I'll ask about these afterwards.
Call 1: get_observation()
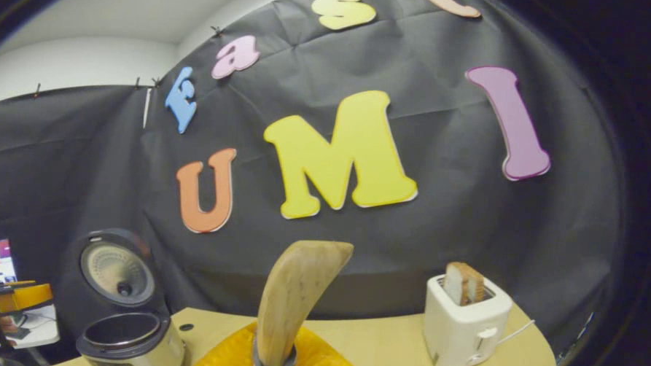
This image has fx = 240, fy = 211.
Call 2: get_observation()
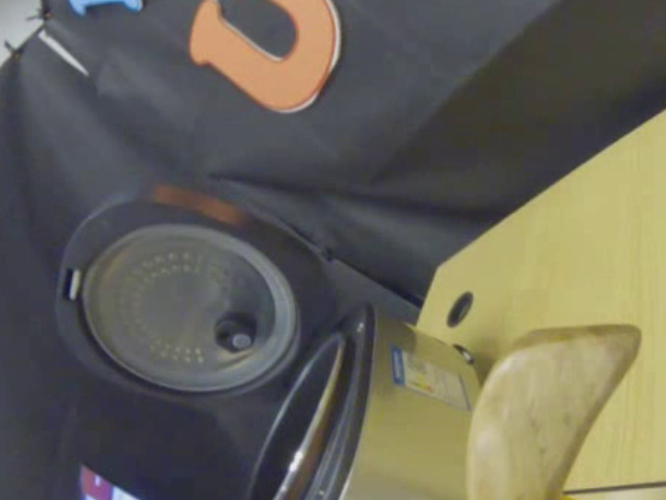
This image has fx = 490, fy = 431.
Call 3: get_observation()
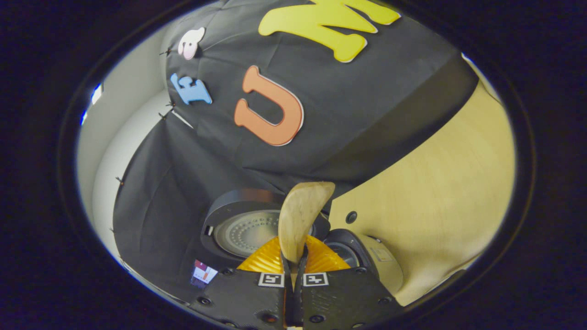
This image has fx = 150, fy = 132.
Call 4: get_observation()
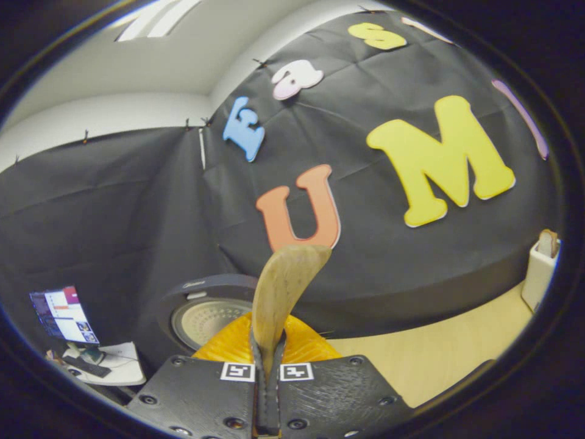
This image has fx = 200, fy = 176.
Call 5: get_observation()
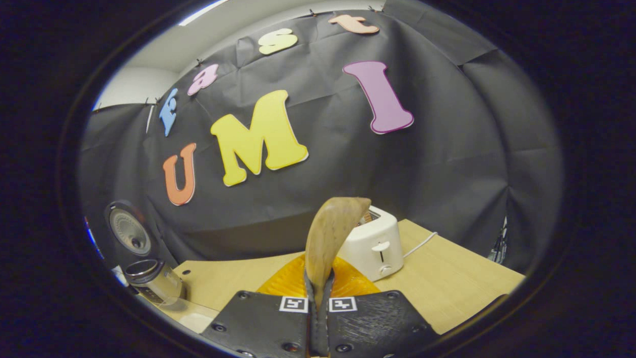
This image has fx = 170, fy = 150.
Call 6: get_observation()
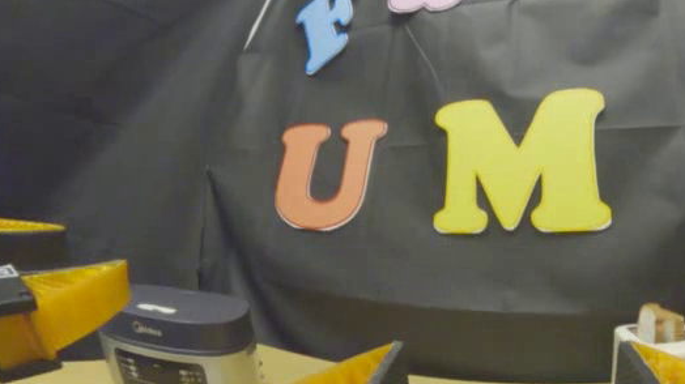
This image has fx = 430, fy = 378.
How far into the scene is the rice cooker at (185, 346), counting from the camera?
I'd estimate 0.487 metres.
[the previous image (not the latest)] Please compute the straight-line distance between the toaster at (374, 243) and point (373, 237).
That's roughly 0.017 metres.
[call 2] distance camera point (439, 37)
0.535 metres, roughly.
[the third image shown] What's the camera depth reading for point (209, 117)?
Its depth is about 0.658 metres.
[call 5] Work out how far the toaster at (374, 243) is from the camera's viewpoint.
I'd say 0.282 metres.
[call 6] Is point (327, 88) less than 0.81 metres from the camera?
No.
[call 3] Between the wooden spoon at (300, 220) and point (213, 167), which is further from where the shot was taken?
I'd go with point (213, 167).
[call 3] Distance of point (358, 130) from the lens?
It's about 0.457 metres away.
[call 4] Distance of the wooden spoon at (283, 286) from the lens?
0.089 metres from the camera.
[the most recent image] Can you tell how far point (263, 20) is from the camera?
The camera is 1.440 metres from point (263, 20).
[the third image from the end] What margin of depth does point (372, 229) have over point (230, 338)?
0.439 metres, approximately.
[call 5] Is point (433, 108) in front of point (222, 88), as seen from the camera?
Yes.
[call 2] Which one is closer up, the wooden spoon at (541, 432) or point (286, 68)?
The wooden spoon at (541, 432) is closest.
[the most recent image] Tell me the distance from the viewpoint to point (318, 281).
It's 1.013 metres away.
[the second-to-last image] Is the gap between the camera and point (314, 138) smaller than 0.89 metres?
Yes.
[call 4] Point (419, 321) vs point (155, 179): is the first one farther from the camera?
No.
